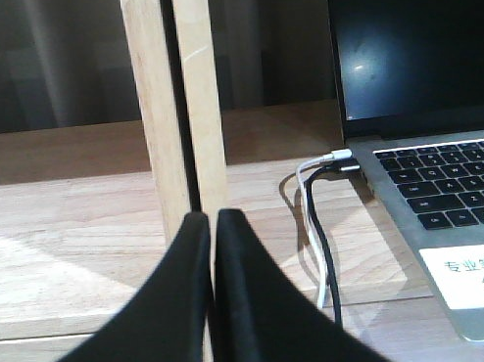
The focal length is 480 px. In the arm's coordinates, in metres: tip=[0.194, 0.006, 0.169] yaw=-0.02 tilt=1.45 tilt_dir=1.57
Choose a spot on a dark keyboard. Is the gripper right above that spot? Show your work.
Dark keyboard: pixel (475, 182)
Going straight down, the gripper lands: below the picture
Offset right in the picture ≈ 0.191 m
Offset up in the picture ≈ 0.223 m
Picture right, in the arm's axes = (cos(yaw), sin(yaw)) = (cos(-0.02), sin(-0.02)) = (1.000, -0.020)
Picture up, in the arm's axes = (-sin(yaw), cos(yaw)) = (0.020, 1.000)
Move = offset right · picture right + offset up · picture up = 0.191 · (1.000, -0.020) + 0.223 · (0.020, 1.000) = (0.195, 0.219) m
Target = tip + move = (0.194, 0.006) + (0.195, 0.219) = (0.389, 0.225) m
Length of the move = √(0.195² + 0.219²) = 0.293 m
Lined up (within 0.02 m)? 0.293 ≥ 0.02, so no
